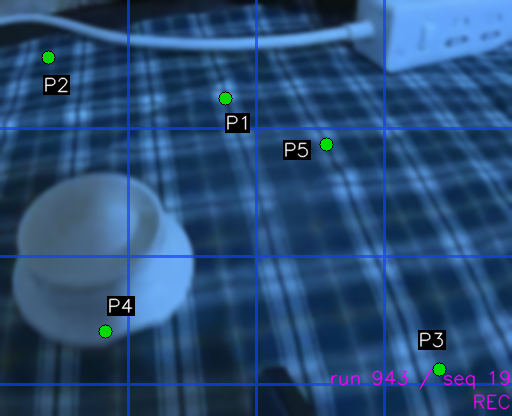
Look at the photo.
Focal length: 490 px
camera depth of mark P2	278 millimeters
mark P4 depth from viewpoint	146 millimeters
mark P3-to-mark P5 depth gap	75 millimeters
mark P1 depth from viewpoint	244 millimeters
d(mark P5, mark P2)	182 millimeters
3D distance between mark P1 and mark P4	141 millimeters
